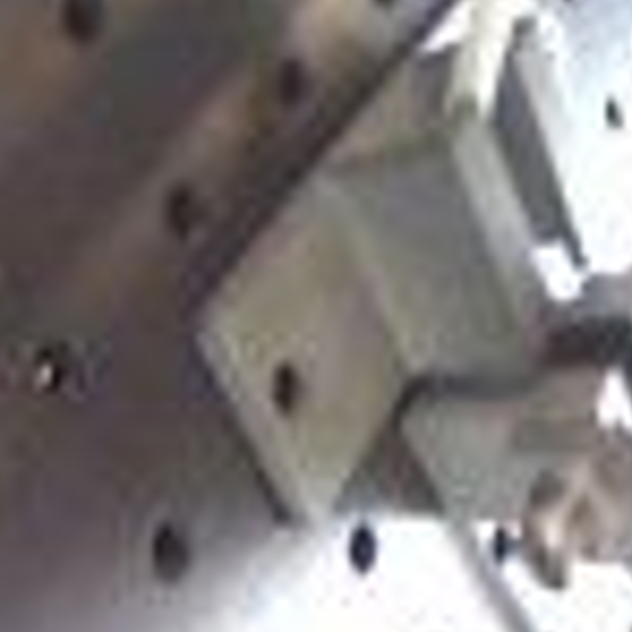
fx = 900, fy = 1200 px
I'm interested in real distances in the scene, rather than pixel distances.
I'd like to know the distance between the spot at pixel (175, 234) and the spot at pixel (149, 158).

0.008 m.

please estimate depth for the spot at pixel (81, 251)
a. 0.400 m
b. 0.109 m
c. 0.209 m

b

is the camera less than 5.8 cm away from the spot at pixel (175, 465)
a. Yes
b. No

b

